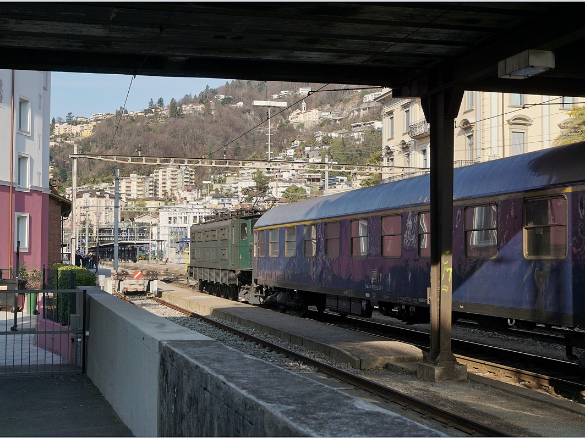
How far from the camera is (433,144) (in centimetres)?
1043

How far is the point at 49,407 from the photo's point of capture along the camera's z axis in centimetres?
814

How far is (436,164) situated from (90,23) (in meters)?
5.50

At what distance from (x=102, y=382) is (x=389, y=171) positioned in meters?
38.4

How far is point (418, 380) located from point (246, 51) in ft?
19.0

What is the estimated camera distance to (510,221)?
1019 centimetres

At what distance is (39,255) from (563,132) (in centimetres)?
2632

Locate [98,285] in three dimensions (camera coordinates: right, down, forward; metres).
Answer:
(-7.35, 2.53, 24.98)

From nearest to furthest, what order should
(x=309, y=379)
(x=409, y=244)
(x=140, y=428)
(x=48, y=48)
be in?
(x=309, y=379), (x=140, y=428), (x=48, y=48), (x=409, y=244)

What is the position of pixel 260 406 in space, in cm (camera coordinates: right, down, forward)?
(-17, 100, 350)

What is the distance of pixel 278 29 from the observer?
28.6 feet

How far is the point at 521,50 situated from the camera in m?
8.40

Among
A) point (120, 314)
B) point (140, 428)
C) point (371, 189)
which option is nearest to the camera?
point (140, 428)

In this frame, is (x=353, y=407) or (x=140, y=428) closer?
(x=353, y=407)

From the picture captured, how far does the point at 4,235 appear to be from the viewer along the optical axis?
28.3 m

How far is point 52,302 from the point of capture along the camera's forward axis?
47.5ft

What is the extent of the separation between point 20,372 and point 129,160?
79.6ft

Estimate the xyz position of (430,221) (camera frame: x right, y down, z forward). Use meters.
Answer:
(2.26, 0.04, 10.63)

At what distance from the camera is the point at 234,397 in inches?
153

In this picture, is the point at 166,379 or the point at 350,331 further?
the point at 350,331

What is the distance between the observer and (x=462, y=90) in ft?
33.6

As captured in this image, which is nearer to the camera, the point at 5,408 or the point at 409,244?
the point at 5,408

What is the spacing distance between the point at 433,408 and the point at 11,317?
13.0 m
